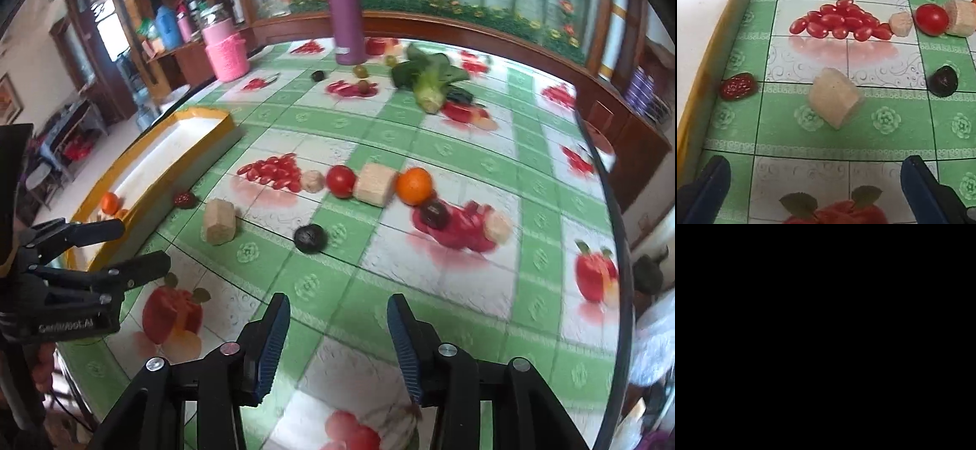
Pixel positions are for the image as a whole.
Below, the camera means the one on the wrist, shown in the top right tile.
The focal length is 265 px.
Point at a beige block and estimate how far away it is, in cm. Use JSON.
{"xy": [834, 98], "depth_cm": 17.4}
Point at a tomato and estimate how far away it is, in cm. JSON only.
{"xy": [932, 19], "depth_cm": 21.6}
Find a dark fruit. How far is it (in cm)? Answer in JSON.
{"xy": [944, 81], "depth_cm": 19.2}
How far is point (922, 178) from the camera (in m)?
0.09
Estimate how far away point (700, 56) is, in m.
0.22
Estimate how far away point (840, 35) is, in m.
0.23
